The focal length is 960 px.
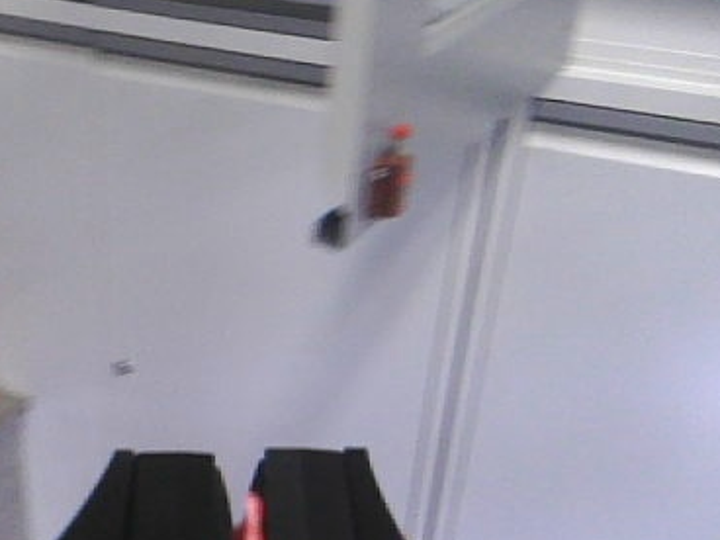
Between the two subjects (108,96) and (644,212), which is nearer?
(644,212)

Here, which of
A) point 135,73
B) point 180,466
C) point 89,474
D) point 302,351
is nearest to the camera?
point 180,466

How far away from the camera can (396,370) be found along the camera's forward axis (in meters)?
1.069

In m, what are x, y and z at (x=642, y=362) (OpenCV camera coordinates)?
(0.266, 0.089, 0.959)

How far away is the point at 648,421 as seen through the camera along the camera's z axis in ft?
3.236

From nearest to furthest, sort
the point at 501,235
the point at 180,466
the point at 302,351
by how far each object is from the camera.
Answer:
the point at 180,466
the point at 501,235
the point at 302,351

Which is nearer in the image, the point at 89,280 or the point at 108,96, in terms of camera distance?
the point at 108,96

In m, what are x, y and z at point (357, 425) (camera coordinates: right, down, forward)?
(-0.003, 0.181, 1.123)

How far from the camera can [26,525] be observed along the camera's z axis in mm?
1398

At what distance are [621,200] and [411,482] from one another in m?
0.424

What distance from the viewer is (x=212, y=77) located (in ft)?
3.281

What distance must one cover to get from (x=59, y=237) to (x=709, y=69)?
0.738 meters

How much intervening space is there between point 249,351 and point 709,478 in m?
0.499

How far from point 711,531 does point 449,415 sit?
0.905 ft

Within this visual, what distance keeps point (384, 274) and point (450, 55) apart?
0.427 metres

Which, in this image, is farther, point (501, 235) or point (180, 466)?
point (501, 235)

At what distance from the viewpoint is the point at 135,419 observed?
1249 mm

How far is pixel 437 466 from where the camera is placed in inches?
43.61

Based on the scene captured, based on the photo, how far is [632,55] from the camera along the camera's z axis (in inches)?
35.92

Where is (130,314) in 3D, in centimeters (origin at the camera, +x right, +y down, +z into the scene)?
(-28.4, 5.5, 117.3)

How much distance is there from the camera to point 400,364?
1.064m

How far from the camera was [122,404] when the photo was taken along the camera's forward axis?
49.03 inches

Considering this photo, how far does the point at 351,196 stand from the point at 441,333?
0.500 meters
